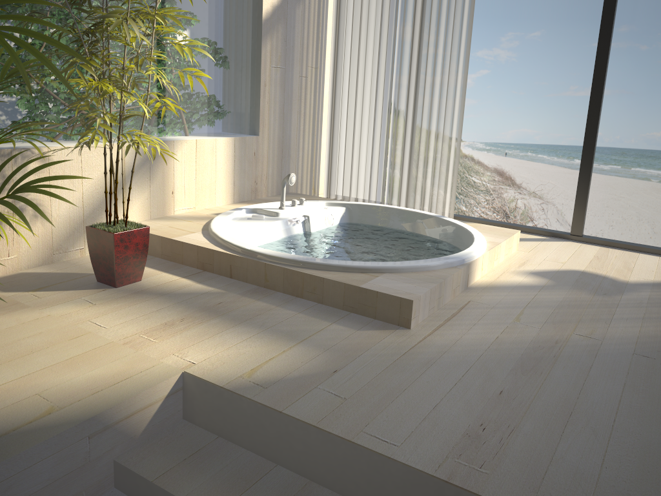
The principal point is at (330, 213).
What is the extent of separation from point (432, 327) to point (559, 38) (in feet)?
40.9

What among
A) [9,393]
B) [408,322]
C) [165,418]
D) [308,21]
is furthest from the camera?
[308,21]

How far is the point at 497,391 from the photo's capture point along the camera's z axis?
1.86 meters

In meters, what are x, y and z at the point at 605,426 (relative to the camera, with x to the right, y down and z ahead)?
(0.81, 0.63, 1.69)

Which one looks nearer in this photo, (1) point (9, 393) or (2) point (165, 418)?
(1) point (9, 393)

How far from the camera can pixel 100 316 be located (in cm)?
228

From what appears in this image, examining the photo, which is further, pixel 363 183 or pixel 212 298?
pixel 363 183

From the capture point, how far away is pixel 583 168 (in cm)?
391

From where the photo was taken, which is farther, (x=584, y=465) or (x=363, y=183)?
(x=363, y=183)

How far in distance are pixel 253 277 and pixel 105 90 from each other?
107 cm

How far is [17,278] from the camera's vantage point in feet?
8.71

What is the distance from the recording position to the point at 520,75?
13304 mm

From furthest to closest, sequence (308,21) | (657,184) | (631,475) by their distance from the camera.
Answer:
(657,184)
(308,21)
(631,475)

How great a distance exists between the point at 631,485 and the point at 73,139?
2804 mm

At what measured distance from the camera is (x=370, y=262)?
267cm

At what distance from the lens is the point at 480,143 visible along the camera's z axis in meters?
13.7

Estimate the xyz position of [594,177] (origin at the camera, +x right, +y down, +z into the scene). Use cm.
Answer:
(610, -83, 1322)

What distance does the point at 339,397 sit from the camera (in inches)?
69.7

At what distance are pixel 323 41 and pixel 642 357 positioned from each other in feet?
11.1

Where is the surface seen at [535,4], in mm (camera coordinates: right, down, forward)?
(4648, -4748, 12958)

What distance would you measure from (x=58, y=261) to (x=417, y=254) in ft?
6.44

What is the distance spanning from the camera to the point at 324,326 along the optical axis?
2.30m

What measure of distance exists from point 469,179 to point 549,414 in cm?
1258
